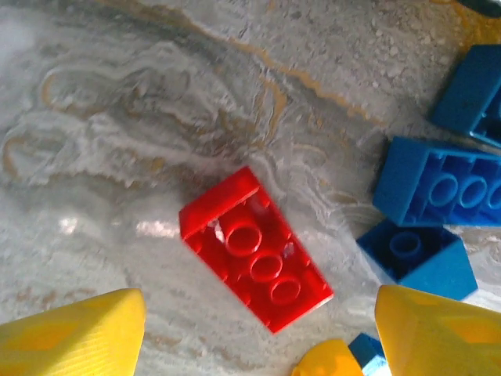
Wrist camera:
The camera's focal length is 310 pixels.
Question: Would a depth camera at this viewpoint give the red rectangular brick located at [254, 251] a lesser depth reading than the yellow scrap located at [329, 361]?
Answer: yes

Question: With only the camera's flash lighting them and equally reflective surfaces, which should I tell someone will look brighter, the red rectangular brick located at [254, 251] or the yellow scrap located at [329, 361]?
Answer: the red rectangular brick

